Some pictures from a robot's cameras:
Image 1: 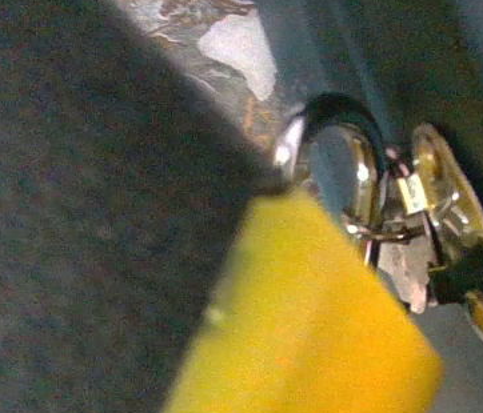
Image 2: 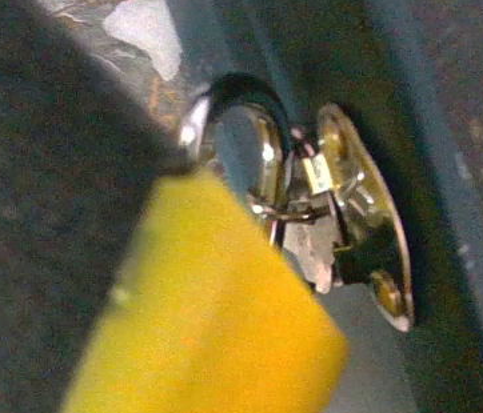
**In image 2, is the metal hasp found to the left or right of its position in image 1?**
left

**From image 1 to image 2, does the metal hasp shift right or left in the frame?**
left

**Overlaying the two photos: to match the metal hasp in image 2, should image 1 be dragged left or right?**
left

